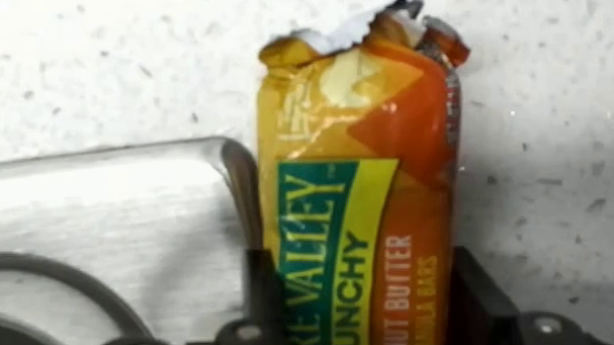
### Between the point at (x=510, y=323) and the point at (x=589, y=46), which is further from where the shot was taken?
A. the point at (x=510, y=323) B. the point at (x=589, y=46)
B

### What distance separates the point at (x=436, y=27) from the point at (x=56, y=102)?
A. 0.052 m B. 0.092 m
B

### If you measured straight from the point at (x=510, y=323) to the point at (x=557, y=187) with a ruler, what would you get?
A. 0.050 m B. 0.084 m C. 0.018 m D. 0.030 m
A

